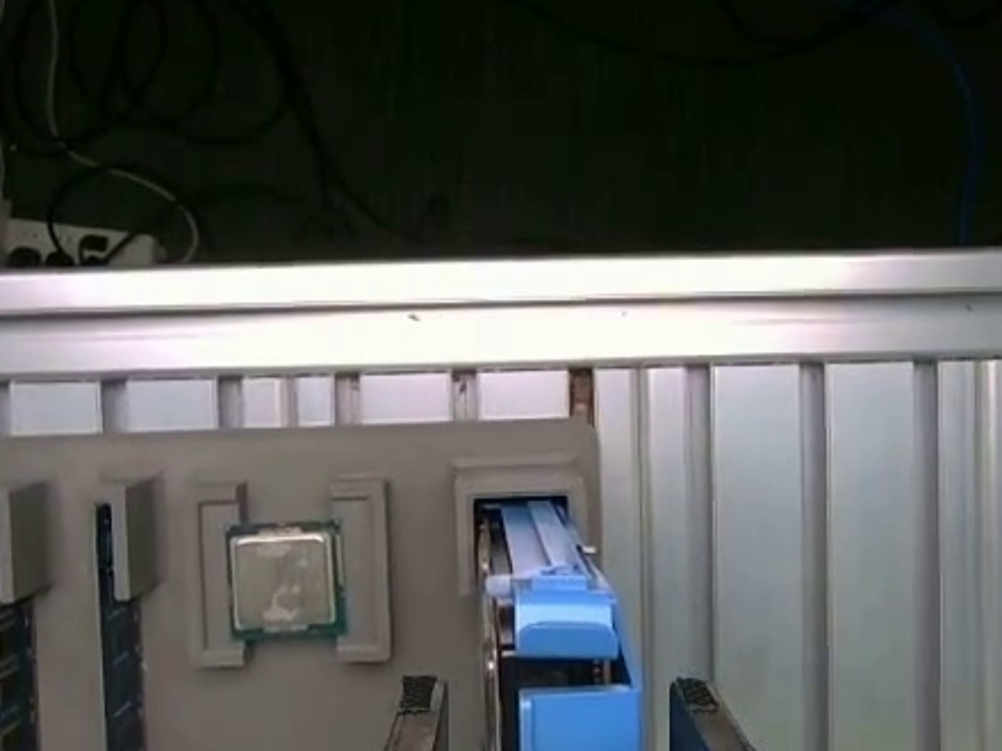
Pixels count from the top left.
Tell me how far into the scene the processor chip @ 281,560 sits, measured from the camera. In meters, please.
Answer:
I'd say 0.288m.
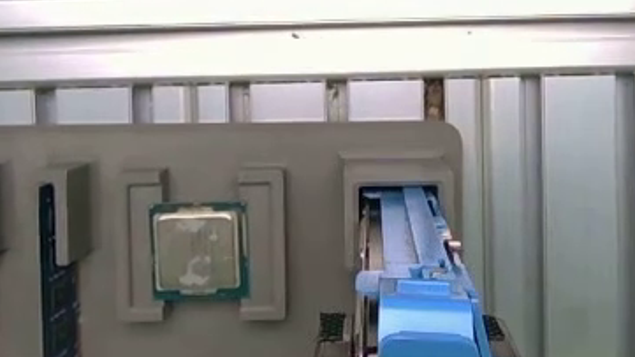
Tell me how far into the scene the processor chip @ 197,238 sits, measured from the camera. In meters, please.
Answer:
I'd say 0.268m.
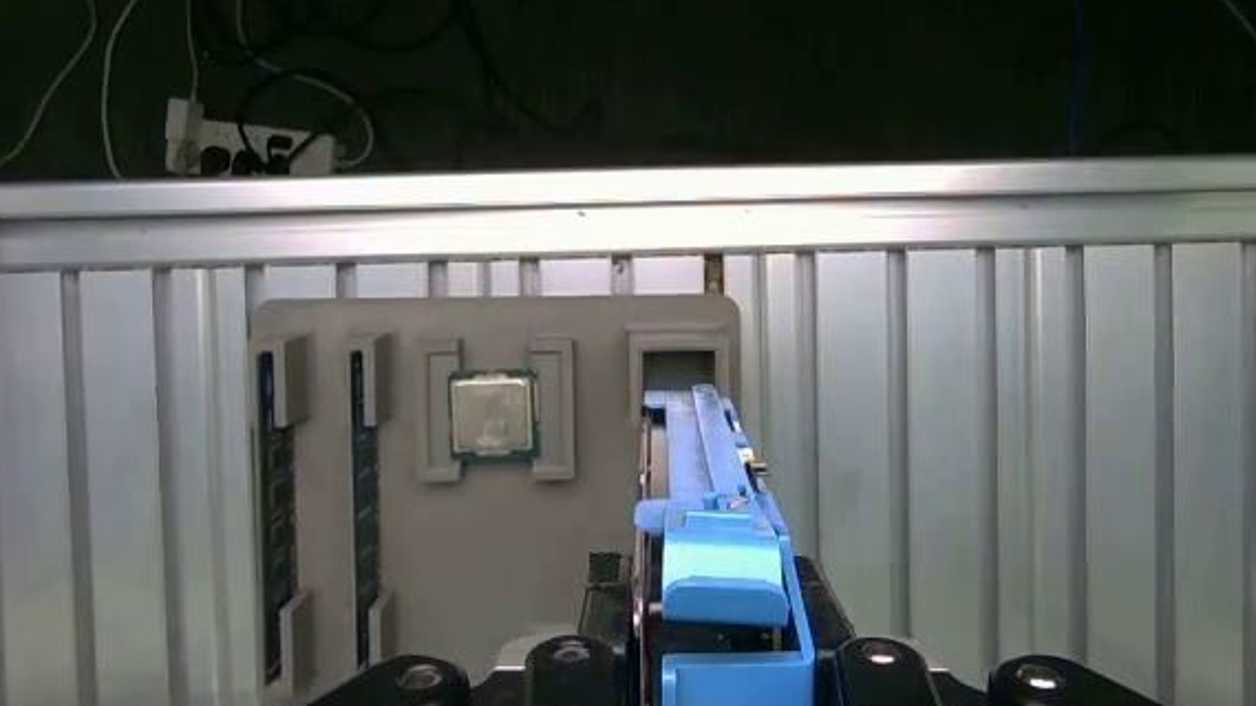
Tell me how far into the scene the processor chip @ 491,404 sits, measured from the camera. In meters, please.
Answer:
I'd say 0.361m.
